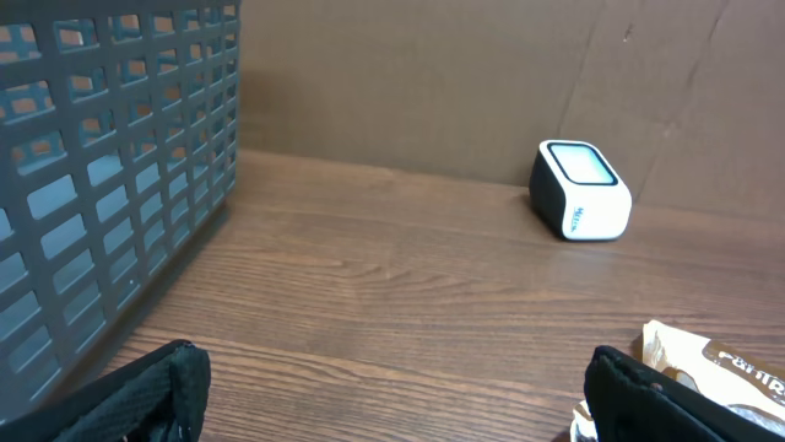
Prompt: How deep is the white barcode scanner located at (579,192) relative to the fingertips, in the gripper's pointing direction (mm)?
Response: Approx. 357 millimetres.

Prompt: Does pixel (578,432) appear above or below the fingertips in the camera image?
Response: Pixel (578,432) appears below the fingertips in the camera image.

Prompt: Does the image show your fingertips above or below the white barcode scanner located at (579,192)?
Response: The fingertips appear below the white barcode scanner located at (579,192) in the image.

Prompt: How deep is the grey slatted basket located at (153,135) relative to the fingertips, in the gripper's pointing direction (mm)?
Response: Approx. 195 millimetres.

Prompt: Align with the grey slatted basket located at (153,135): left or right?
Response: That's left.

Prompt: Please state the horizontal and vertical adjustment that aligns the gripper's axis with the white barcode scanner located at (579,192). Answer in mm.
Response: You'd move 214 millimetres to the right and 99 millimetres down.

